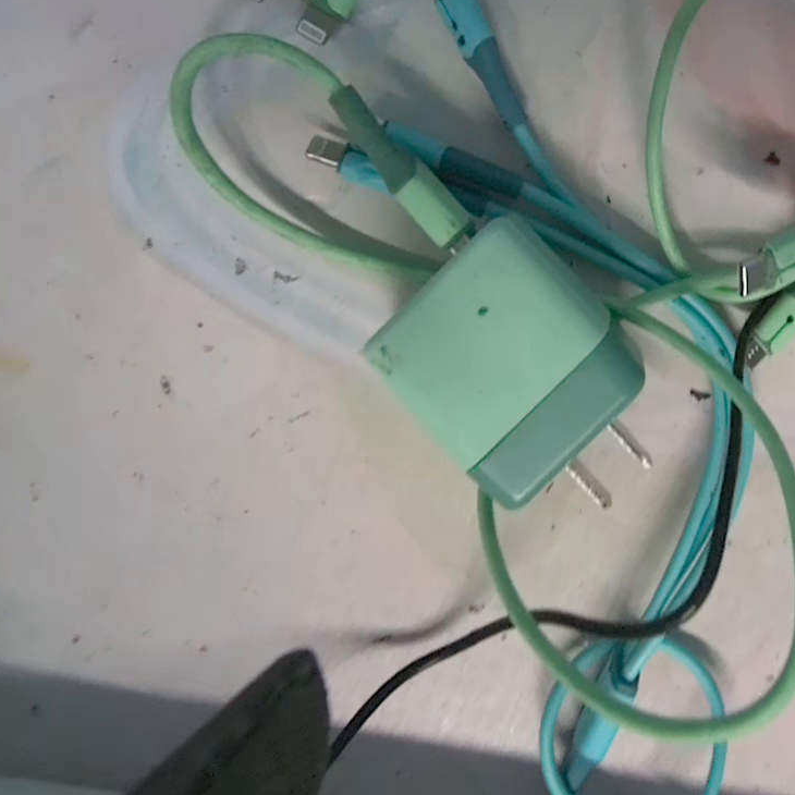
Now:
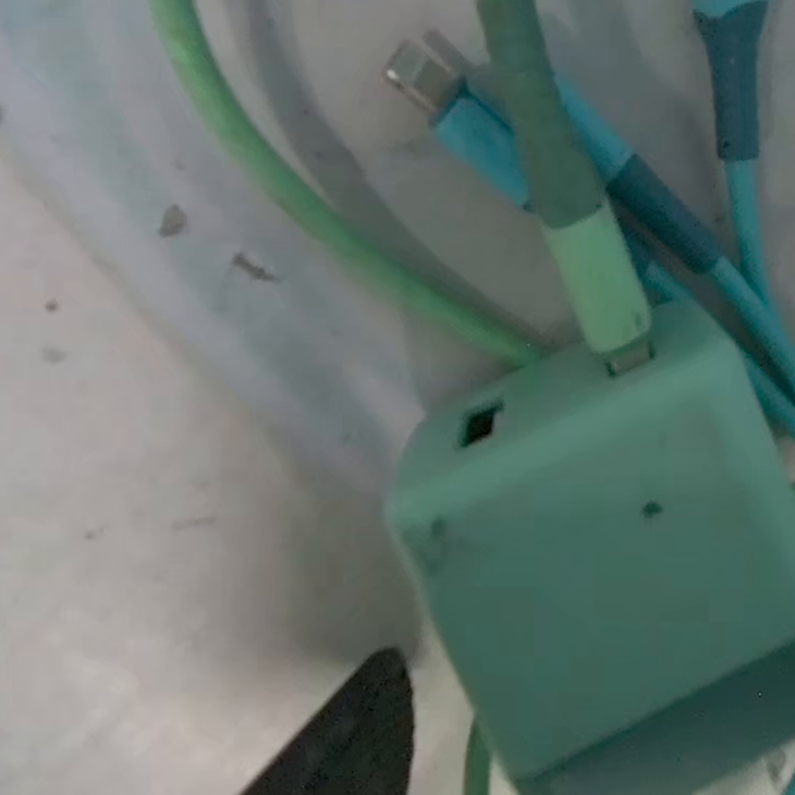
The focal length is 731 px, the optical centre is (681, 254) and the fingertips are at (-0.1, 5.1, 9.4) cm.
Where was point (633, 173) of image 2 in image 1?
[451, 156]
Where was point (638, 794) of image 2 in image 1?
[537, 464]
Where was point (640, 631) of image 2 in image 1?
[494, 373]
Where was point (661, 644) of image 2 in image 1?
[507, 377]
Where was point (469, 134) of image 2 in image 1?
[358, 169]
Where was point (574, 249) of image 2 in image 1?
[409, 199]
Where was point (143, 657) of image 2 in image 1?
[301, 491]
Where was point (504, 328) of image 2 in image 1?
[418, 263]
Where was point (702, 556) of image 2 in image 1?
[518, 327]
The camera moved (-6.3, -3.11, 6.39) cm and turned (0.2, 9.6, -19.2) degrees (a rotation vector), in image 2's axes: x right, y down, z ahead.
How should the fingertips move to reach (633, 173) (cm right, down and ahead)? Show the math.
Match in image 1: (451, 156)
Lens distortion: small
Without the rotation = (451, 156) rotated by (-0.2, -9.6, 19.2) degrees = (359, 56)
Shift in x = 359 - 633 = -274 px
Pixels from centre = 359 - 681 = -322 px
Depth = (focal length * move right - pixels from centre * move ahead) / shift = (731 * (-6.3) - (-322) * 6.39) / (-274) = (-4605.3 - (-2057.58)) / (-274) = -2547.72 / (-274) = 9.3 cm
Right of the camera = (x - centre x) * depth / focal length = (633 - 681) * 9.3 / 731 = -0.6 cm
Down from the camera = (y - centre y) * depth / focal length = (173 - 254) * 9.3 / 731 = -1.0 cm
From the fingertips = (right, down, depth) - fingertips = (-0.6, -1.0, 9.3) - (-0.1, 5.1, 9.4) = (-0.5, -6.1, -0.1) cm
Between the fingers? no
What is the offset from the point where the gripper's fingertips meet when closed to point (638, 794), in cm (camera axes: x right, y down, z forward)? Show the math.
Match in image 1: (537, 464)
Lens distortion: small
Without the rotation = (537, 464) rotated by (-0.2, -9.6, 19.2) degrees = (339, 395)
Shift in y = 395 - 794 = -399 px
Pixels from centre = 395 - 254 = 141 px
Depth = (focal length * move down - pixels from centre * move ahead) / shift = (731 * (-3.11) - 141 * 6.39) / (-399) = (-2273.41 - 900.99) / (-399) = -3174.4 / (-399) = 8.0 cm
Right of the camera ~ -0.4 cm
Down from the camera ~ 5.4 cm
From the fingertips = (right, down, depth) - fingertips = (-0.4, 5.4, 8.0) - (-0.1, 5.1, 9.4) = (-0.3, 0.3, -1.4) cm
Between the fingers? yes
